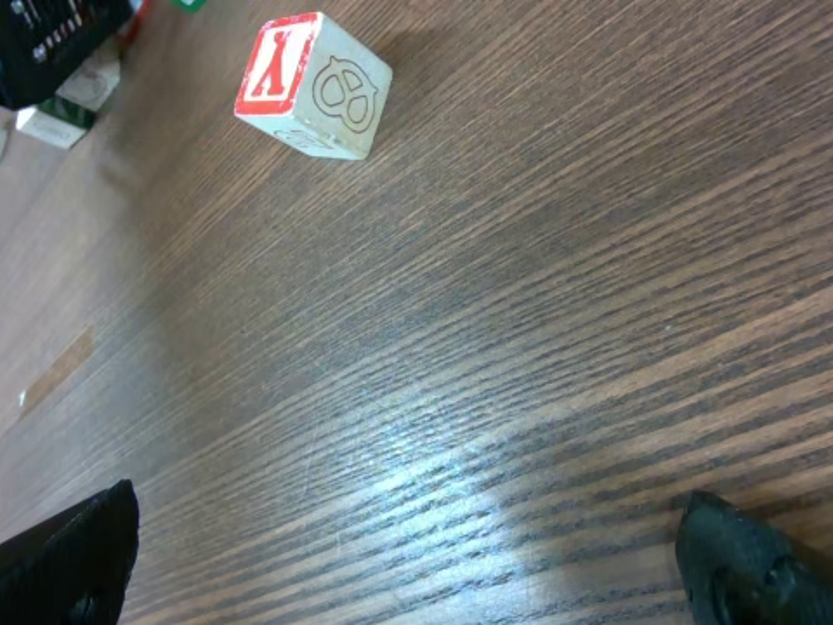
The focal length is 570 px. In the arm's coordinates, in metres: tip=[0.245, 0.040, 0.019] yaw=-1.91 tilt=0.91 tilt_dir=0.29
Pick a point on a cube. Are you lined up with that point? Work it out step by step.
Cube: at (316, 80)
Spot straight below the gripper: (503, 506)
Offset right in the image: about -0.040 m
Offset up in the image: about 0.109 m
Image right, in the arm's axes = (cos(yaw), sin(yaw)) = (cos(-1.91), sin(-1.91)) = (-0.333, -0.943)
Image up, in the arm's axes = (-sin(yaw), cos(yaw)) = (0.943, -0.333)
Move = offset right * image right + offset up * image up = -0.040 * (-0.333, -0.943) + 0.109 * (0.943, -0.333) = (0.116, 0.001) m
Target = tip + move = (0.245, 0.040) + (0.116, 0.001) = (0.361, 0.041) m
Length of the move = sqrt(0.116^2 + 0.001^2) = 0.116 m
Lined up (within 0.02 m)? 0.116 >= 0.02, so no
